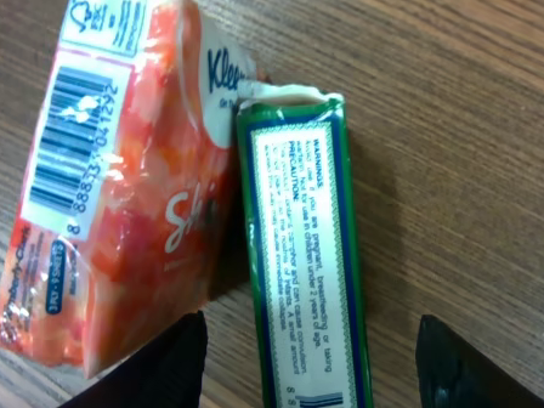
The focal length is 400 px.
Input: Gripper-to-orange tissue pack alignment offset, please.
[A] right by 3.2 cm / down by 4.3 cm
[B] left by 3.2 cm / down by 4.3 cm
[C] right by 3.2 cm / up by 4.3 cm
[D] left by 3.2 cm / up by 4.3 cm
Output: D
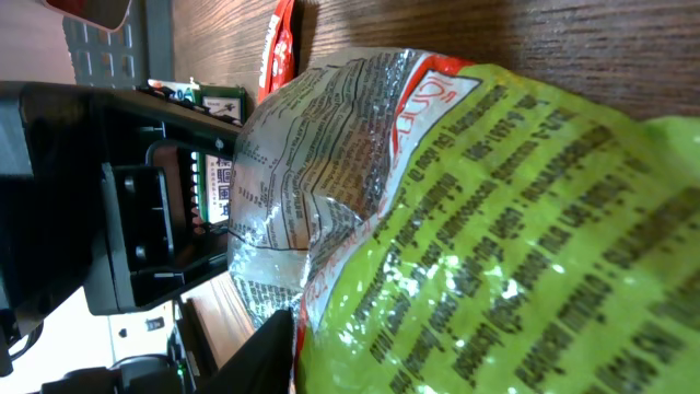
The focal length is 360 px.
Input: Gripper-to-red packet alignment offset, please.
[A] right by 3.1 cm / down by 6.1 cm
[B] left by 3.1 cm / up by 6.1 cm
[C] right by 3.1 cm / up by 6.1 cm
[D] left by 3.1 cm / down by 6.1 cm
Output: B
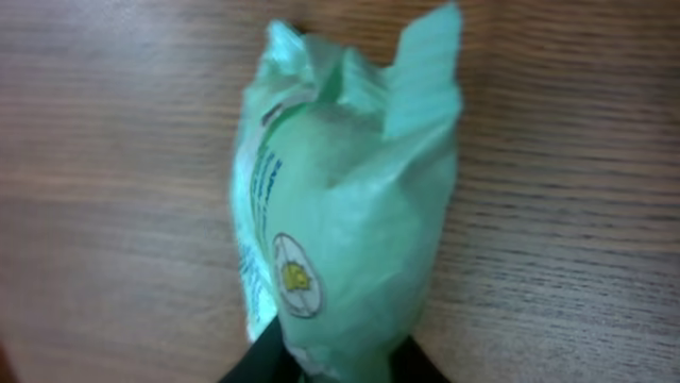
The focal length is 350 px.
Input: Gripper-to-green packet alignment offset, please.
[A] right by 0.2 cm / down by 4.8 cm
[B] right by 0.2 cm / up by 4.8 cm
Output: B
